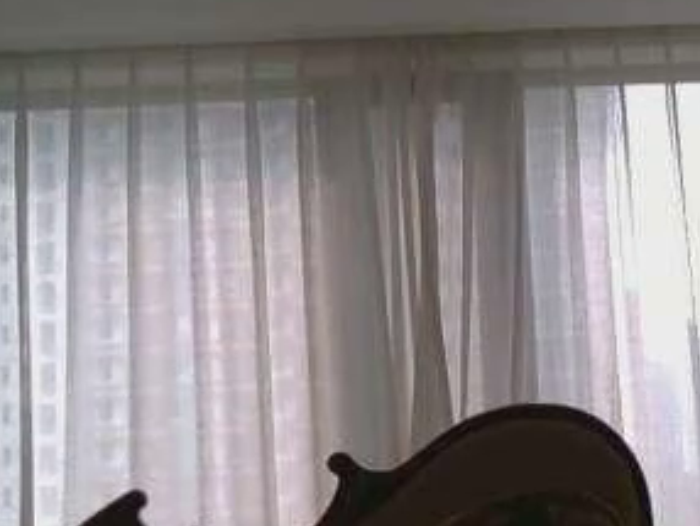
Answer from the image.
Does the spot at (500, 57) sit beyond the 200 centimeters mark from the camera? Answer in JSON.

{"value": true}

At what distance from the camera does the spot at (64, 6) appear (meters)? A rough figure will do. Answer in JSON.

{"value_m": 2.83}

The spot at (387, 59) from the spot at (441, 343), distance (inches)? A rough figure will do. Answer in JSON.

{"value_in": 38}

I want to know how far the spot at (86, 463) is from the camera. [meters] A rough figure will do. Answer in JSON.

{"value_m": 3.10}

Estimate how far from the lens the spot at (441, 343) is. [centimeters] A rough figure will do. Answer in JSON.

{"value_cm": 306}

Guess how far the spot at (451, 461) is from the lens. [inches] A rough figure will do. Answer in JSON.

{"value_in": 95}

